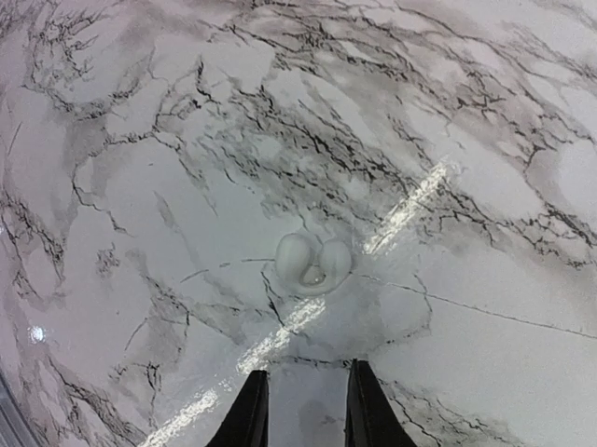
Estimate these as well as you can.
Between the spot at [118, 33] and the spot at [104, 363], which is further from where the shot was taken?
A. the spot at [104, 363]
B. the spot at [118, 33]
B.
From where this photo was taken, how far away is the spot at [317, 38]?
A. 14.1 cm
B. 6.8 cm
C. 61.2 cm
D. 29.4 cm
A.
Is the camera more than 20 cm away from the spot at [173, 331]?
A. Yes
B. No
B.
